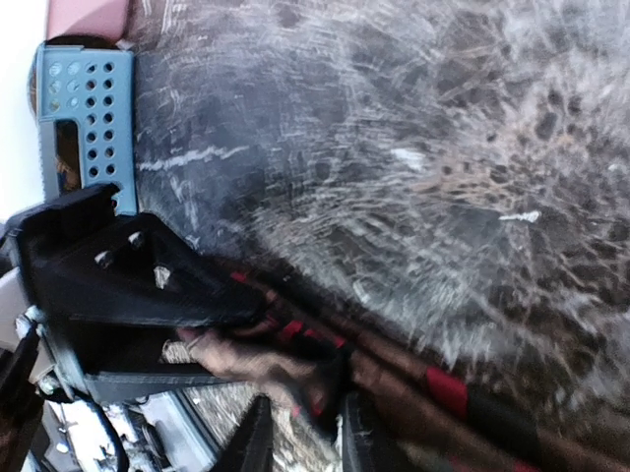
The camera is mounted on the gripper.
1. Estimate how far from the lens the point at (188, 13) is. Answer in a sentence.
The point at (188, 13) is at a depth of 14.8 centimeters.
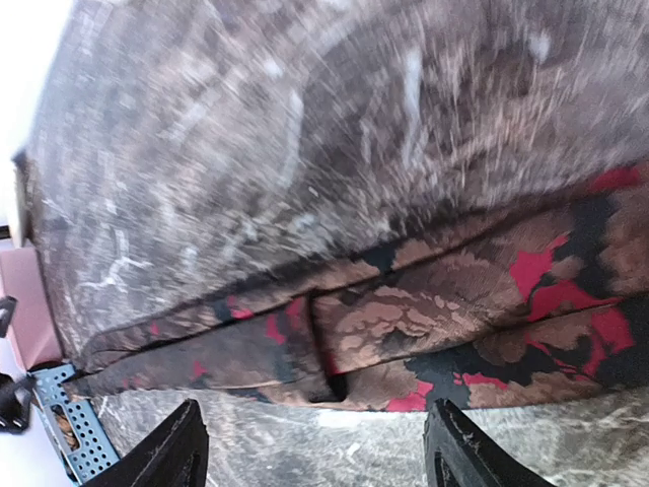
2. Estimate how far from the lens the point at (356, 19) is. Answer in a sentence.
The point at (356, 19) is at a depth of 11.7 centimeters.
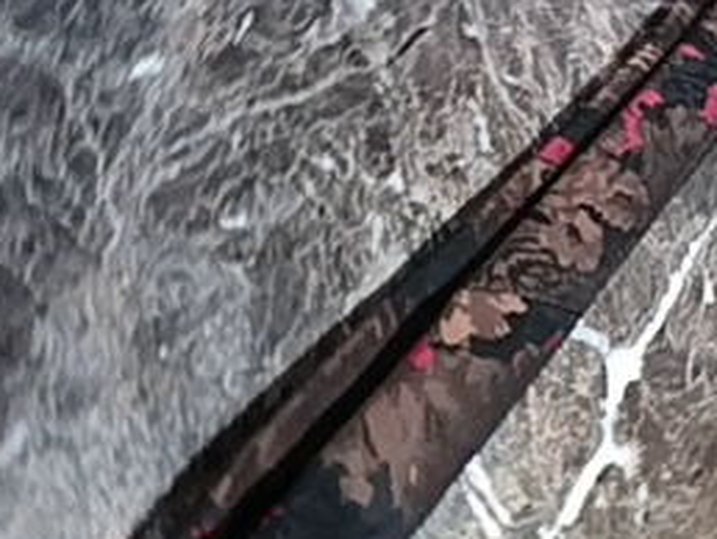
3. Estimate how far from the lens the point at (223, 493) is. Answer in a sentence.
The point at (223, 493) is at a depth of 20.0 centimeters.
